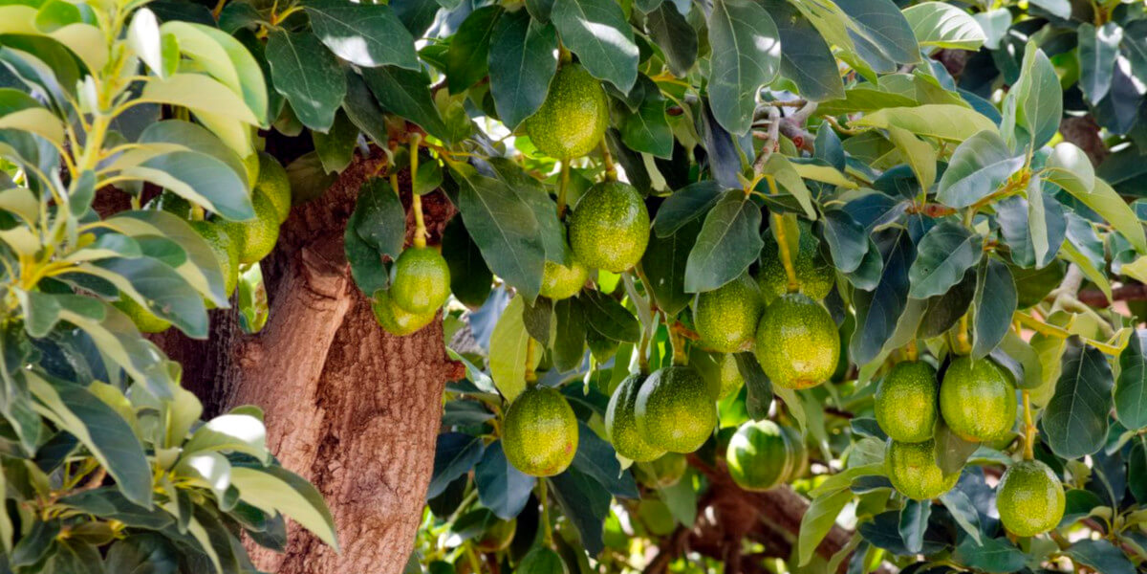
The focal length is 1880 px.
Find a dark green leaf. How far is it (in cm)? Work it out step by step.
Position in the image: (1079, 403)
Endpoints: (1071, 457), (1088, 345)
Size in the image = √((1088 - 1071)² + (457 - 345)²) = 113 px
Physical size ≈ 12.5 cm
Distance = focal length × physical size / size in the image = 1880 × 12.5 / 113 = 208.0 cm
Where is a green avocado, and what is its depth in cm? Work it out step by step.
Position in the image: (797, 342)
Endpoints: (787, 294), (807, 386)
Size in the image = √((807 - 787)² + (386 - 294)²) = 94 px
Physical size ≈ 9.5 cm
Distance = focal length × physical size / size in the image = 1880 × 9.5 / 94 = 190.0 cm
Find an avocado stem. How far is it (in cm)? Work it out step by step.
Position in the image: (415, 194)
Endpoints: (413, 133), (420, 247)
Size in the image = √((420 - 413)² + (247 - 133)²) = 114 px
Physical size ≈ 11.7 cm
Distance = focal length × physical size / size in the image = 1880 × 11.7 / 114 = 192.9 cm
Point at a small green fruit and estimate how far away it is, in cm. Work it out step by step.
Position in the image: (570, 115)
Endpoints: (551, 156), (589, 73)
Size in the image = √((589 - 551)² + (156 - 73)²) = 91 px
Physical size ≈ 8.9 cm
Distance = focal length × physical size / size in the image = 1880 × 8.9 / 91 = 183.9 cm
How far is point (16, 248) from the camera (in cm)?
146.6
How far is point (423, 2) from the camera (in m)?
1.86
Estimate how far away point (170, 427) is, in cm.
158.0
